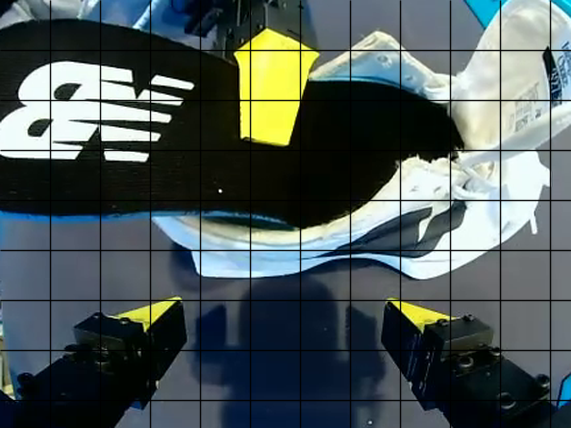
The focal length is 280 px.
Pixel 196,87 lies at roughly eighty millimetres from the camera.
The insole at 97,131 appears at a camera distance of sixty millimetres.
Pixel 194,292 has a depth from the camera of one hundred eighty-eight millimetres.
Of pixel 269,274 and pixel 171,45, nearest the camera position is pixel 171,45.
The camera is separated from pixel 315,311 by one hundred eighty-four millimetres.
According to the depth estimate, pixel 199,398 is one hundred sixty-eight millimetres from the camera.
